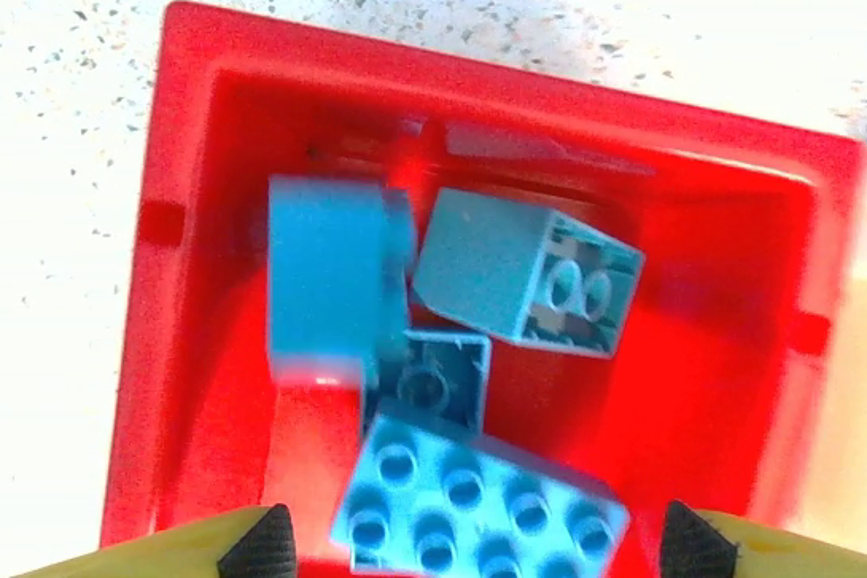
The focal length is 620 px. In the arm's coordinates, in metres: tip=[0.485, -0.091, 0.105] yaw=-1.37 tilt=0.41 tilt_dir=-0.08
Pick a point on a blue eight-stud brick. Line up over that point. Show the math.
Blue eight-stud brick: at (479, 526)
Spot straight below the gripper: (457, 451)
Gap right in the image ≈ 0.005 m
Gap up in the image ≈ -0.017 m
Image right, in the arm's axes = (cos(yaw), sin(yaw)) = (cos(-1.37), sin(-1.37)) = (0.199, -0.980)
Image up, in the arm's axes = (-sin(yaw), cos(yaw)) = (0.980, 0.199)
Move = gap right × image right + gap up × image up = 0.005 × (0.199, -0.980) + (-0.017) × (0.980, 0.199) = (-0.016, -0.008) m
Goal = tip + move = (0.485, -0.091) + (-0.016, -0.008) = (0.469, -0.099) m
Length of the move = √((-0.016)² + (-0.008)²) = 0.018 m
Lined up to begin with (within 0.02 m)? 0.018 < 0.02, so yes
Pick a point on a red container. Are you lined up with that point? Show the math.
Red container: at (202, 250)
Spot straight below the gripper: (457, 451)
Gap right in the image ≈ -0.045 m
Gap up in the image ≈ 0.044 m
Image right, in the arm's axes = (cos(yaw), sin(yaw)) = (cos(-1.37), sin(-1.37)) = (0.199, -0.980)
Image up, in the arm's axes = (-sin(yaw), cos(yaw)) = (0.980, 0.199)
Move = gap right × image right + gap up × image up = -0.045 × (0.199, -0.980) + 0.044 × (0.980, 0.199) = (0.034, 0.053) m
Goal = tip + move = (0.485, -0.091) + (0.034, 0.053) = (0.519, -0.038) m
Length of the move = √(0.034² + 0.053²) = 0.063 m
Lined up (within 0.02 m)? 0.063 ≥ 0.02, so no
